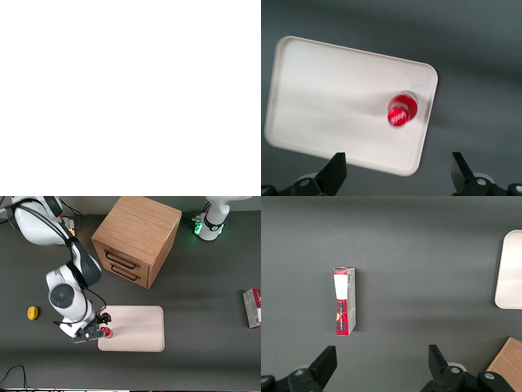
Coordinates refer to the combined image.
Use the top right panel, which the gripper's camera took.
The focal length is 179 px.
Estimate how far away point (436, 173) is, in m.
0.426
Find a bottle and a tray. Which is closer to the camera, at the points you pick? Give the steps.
Bottle: pixel (401, 110), depth ≈ 27.4 cm
Tray: pixel (317, 103), depth ≈ 42.3 cm
Compare the depths: 27.4 < 42.3
Closer to the camera: bottle
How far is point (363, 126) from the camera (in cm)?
42.3
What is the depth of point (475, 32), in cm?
39.6
